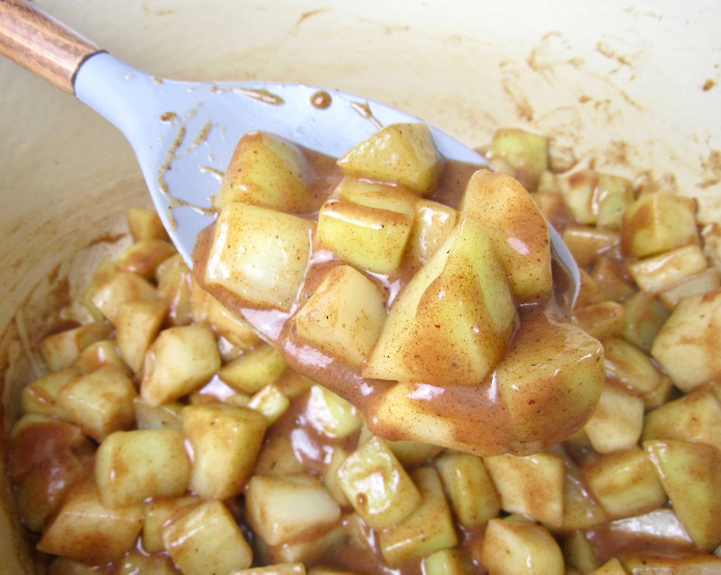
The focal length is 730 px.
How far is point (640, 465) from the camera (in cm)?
14.5
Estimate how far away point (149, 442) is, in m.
0.152
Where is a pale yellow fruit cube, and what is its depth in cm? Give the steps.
Location: (445, 320)
Endpoints: (406, 379), (492, 249)
Size in pixels = √((492 - 406)² + (379 - 249)²) = 156 px
Actual size ≈ 2.4 cm
Distance from the camera = focal length · actual size / size in pixels = 730 · 2.4 / 156 = 11.2 cm
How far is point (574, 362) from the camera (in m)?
0.109
